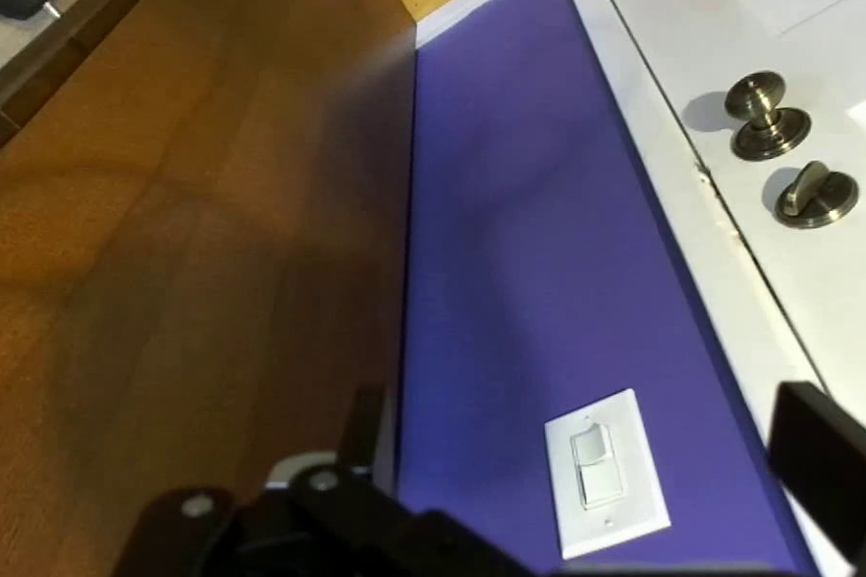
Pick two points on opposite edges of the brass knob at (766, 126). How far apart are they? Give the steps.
True span ≈ 7.6 cm
Edge pixels: (736, 82), (784, 152)
Apparent span = √((784 − 736)² + (152 − 82)²) = 85 px
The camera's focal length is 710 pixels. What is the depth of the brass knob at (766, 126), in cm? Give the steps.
Depth = focal length × true span ÷ apparent span = 710 × 7.6 ÷ 85 = 63.5 cm
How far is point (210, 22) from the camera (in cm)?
74.0
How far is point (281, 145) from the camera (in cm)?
73.7
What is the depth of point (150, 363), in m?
0.454
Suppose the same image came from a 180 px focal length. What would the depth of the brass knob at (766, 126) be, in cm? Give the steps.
Depth = focal length × true span ÷ apparent span = 180 × 7.6 ÷ 85 = 16.1 cm
